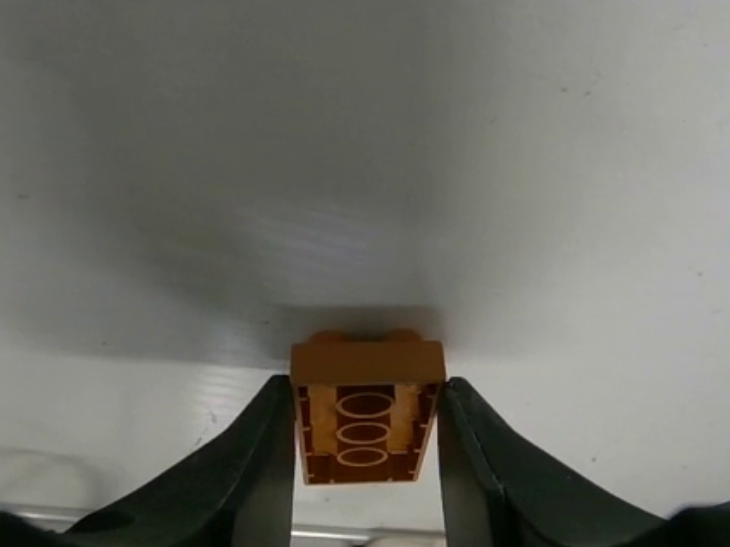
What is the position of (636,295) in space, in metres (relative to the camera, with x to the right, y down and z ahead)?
(0.056, 0.004, 0.137)

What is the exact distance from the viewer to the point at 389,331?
14.5cm

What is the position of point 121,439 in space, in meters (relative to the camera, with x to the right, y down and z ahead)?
(-0.068, 0.046, 0.188)

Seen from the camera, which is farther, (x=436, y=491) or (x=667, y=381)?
(x=436, y=491)

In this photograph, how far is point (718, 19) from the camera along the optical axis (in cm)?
8.4

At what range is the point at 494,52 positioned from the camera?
0.287 feet

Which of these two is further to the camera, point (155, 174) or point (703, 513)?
point (155, 174)

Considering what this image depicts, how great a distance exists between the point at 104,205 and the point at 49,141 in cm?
1.4

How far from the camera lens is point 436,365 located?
0.137 m

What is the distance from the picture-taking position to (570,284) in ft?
0.435

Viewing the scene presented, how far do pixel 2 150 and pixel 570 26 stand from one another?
80 mm

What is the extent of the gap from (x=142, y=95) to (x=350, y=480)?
120 millimetres

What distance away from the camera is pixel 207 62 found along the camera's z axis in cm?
8.7

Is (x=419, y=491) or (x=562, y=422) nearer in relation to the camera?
(x=562, y=422)

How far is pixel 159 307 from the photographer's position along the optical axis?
13.4 centimetres

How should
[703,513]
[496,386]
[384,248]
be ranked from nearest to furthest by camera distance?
1. [703,513]
2. [384,248]
3. [496,386]

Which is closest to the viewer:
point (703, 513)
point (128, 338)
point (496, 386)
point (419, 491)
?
point (703, 513)

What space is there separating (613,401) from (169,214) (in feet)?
0.423

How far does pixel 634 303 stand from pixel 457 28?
8.0cm

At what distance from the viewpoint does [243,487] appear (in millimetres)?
85

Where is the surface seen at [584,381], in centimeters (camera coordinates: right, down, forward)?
(5.6, 2.7, 17.0)

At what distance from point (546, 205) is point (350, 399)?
2.41 inches

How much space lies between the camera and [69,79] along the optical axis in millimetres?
89
